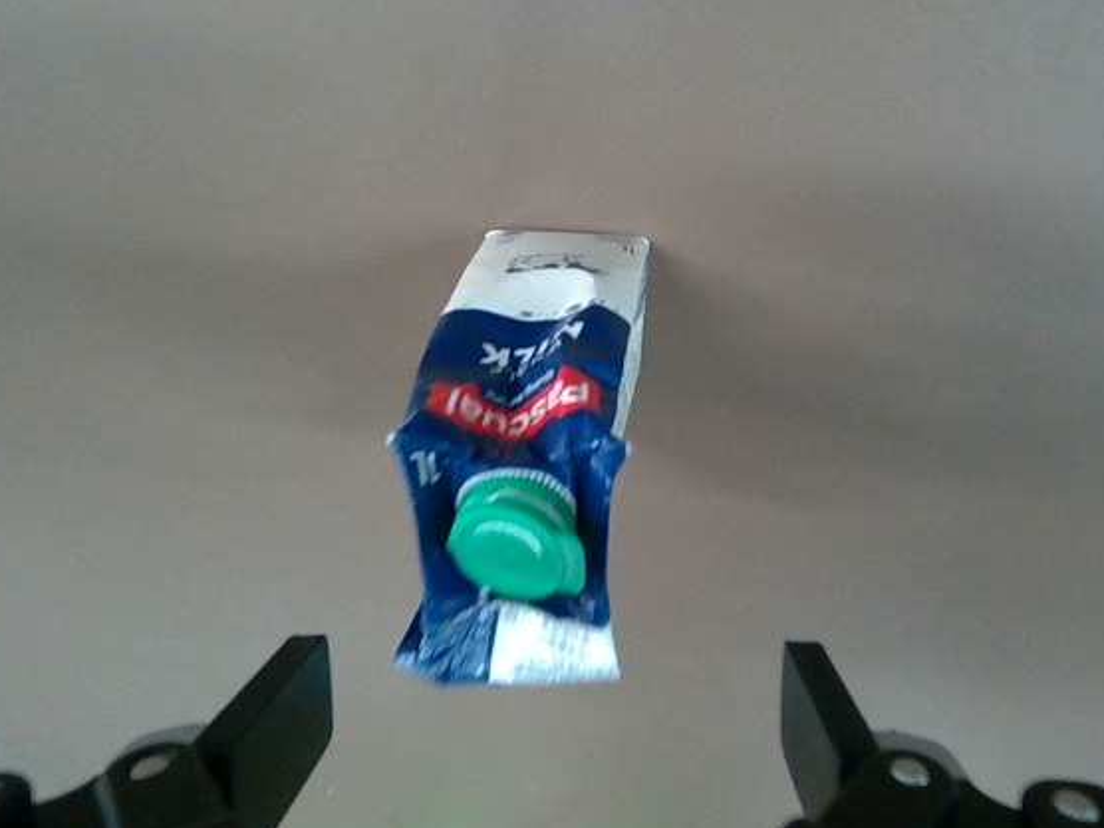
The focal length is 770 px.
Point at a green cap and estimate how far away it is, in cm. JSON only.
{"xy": [515, 545], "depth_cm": 19.0}
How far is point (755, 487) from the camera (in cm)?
41.0
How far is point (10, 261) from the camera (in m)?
0.374
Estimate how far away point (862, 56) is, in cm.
31.5
